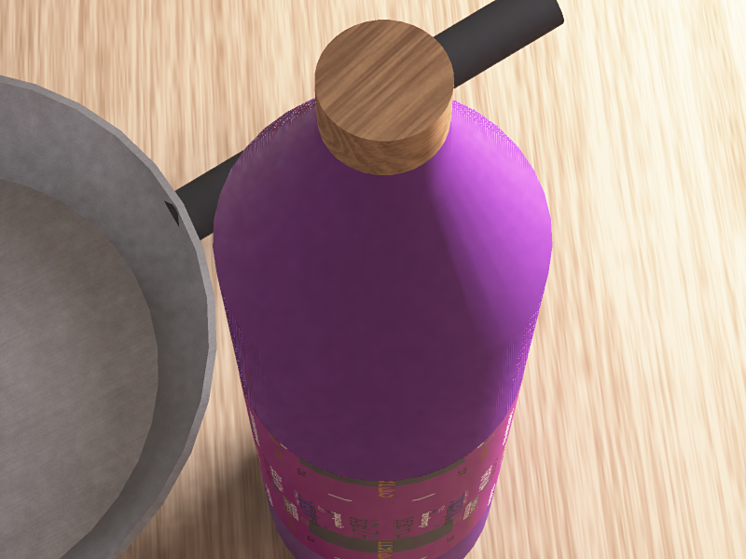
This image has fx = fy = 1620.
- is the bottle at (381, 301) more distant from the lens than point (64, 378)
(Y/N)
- N
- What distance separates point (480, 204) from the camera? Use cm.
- approx. 38.3 cm
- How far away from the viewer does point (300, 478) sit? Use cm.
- approx. 49.8 cm
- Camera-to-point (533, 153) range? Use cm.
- approx. 69.1 cm
